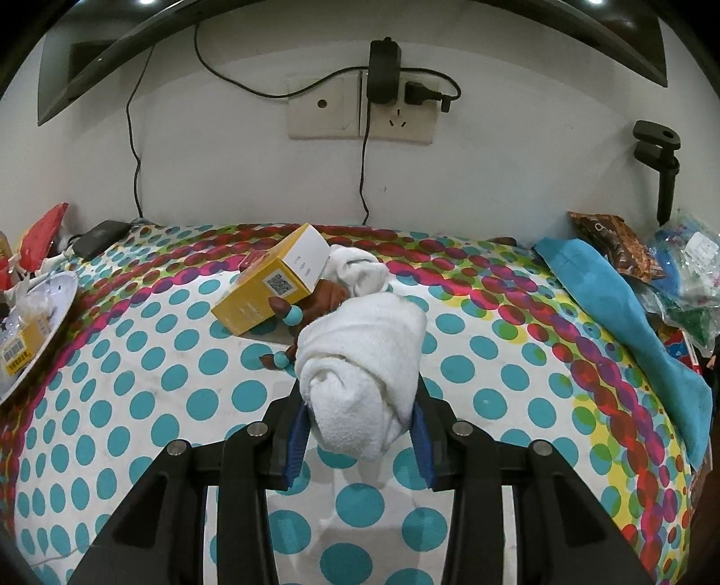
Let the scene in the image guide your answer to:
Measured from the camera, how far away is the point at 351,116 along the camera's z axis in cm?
25.8

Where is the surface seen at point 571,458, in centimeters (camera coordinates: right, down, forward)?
(13.6, 9.8, 11.8)

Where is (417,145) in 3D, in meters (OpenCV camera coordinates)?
(0.067, -0.184, 0.276)

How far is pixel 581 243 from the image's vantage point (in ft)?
0.782

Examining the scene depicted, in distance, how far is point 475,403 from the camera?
158 mm

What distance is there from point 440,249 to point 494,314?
0.113 meters

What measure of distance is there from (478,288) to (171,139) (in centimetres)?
45.1

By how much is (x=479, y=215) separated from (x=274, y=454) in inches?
13.74

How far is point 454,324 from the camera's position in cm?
21.4

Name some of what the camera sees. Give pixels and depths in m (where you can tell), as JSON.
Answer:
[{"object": "dotted tablecloth", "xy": [157, 405], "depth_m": 0.144}, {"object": "teal cloth", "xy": [630, 324]}, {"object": "rolled white towel", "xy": [360, 360], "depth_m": 0.089}, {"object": "yellow box", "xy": [269, 283], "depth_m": 0.157}]

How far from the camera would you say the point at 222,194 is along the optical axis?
0.336 metres

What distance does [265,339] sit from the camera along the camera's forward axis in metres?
0.197

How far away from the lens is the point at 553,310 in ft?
0.750

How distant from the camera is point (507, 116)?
0.232 metres

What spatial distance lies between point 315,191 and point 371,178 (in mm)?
72

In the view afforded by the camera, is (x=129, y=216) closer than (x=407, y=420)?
No

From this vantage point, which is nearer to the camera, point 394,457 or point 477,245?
point 394,457

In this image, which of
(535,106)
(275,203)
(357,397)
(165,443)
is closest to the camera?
(357,397)
